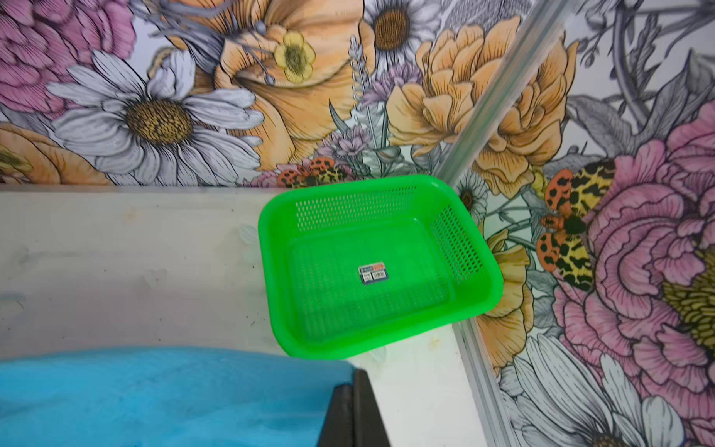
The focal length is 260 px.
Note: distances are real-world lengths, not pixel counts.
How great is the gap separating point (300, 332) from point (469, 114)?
483 mm

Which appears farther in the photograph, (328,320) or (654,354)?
(328,320)

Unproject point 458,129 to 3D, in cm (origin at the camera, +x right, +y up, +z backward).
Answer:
(20.4, 17.7, -53.8)

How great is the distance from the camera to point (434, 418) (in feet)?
1.27

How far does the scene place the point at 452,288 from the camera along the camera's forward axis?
0.51 m

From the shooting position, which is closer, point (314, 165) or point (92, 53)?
point (92, 53)

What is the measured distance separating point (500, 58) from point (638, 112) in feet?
0.69

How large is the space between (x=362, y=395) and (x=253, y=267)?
43.5 centimetres

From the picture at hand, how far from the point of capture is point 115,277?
1.351 ft

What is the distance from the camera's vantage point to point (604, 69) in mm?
326

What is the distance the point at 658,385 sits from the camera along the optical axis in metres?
0.27

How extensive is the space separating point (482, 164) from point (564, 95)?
169 millimetres

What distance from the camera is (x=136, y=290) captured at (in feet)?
1.33

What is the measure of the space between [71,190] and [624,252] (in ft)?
2.89

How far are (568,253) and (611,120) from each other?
15.8 centimetres

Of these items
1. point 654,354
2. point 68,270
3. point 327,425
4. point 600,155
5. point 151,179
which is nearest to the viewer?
point 327,425

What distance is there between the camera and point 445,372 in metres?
0.43

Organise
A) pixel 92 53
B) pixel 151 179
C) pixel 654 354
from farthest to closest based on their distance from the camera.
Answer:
pixel 151 179, pixel 92 53, pixel 654 354

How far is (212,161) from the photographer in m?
0.51

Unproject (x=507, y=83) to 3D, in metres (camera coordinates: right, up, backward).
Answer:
(0.248, 0.215, -0.444)

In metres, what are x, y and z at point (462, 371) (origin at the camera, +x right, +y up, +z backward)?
(0.178, -0.237, -0.433)

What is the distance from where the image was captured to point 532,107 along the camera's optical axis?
1.378 ft
